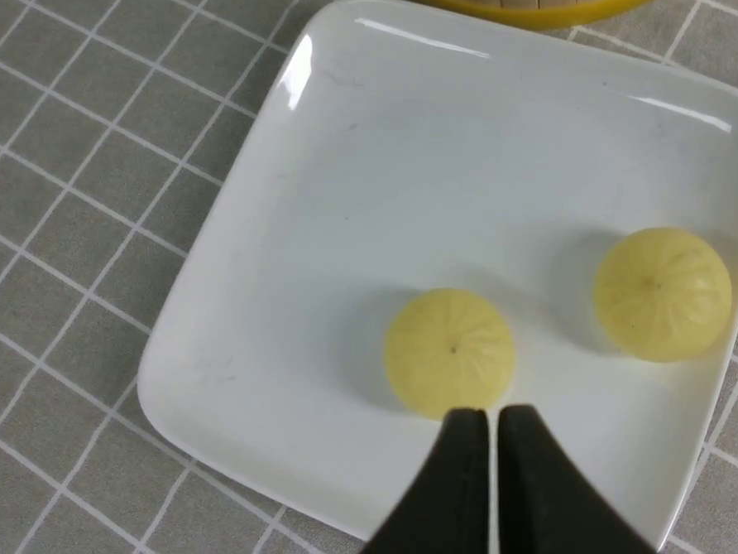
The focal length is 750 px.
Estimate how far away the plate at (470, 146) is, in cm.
34.4
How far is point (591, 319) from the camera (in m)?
0.339
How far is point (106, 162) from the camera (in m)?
0.408
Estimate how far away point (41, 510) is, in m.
0.350
